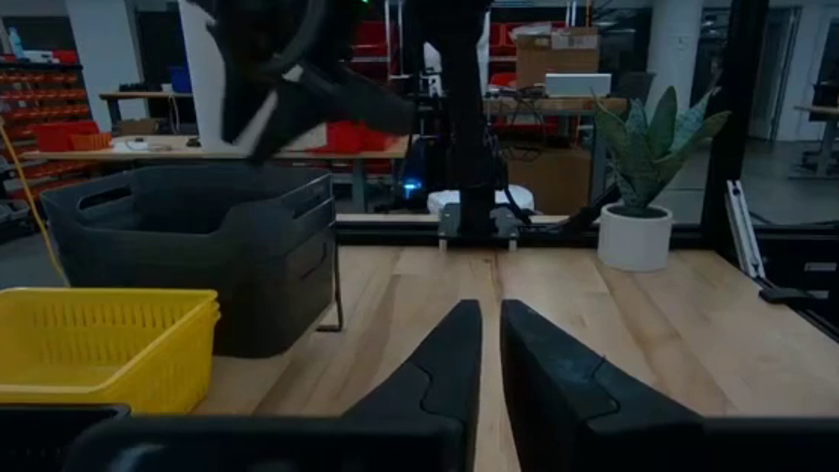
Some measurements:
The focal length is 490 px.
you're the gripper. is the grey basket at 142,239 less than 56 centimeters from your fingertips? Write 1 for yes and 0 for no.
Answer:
1
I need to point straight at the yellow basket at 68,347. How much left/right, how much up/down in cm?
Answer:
Left by 28.7 centimeters / down by 13.4 centimeters.
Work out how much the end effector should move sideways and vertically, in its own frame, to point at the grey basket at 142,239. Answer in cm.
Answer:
Left by 24.6 centimeters / down by 6.8 centimeters.
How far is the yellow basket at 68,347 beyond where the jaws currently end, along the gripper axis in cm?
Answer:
20.2 centimeters.
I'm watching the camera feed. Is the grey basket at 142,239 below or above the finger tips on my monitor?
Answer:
Above.
